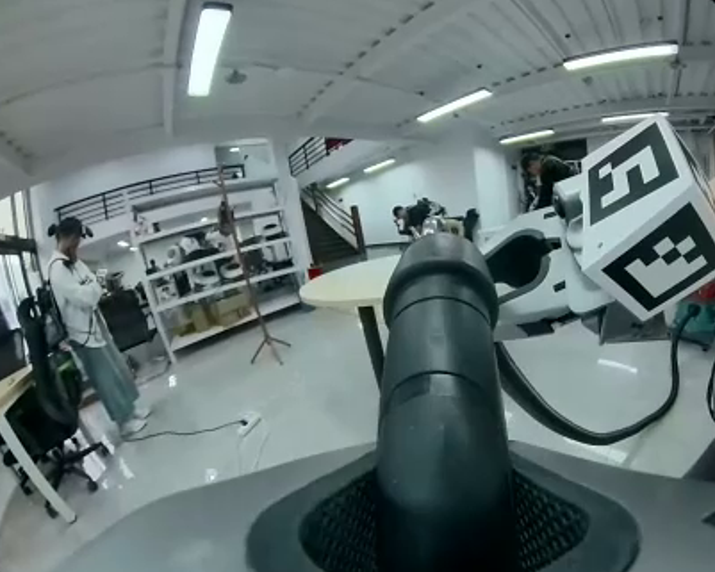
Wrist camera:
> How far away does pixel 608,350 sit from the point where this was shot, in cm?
Depth: 124.2 centimeters.
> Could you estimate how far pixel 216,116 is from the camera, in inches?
The camera is 134.7 inches from pixel 216,116.
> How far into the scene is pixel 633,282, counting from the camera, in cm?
Looks like 8.7 centimeters.
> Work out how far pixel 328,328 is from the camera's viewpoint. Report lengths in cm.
It's about 294.1 centimeters away.
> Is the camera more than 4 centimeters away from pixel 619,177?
yes
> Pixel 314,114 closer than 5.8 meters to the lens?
yes
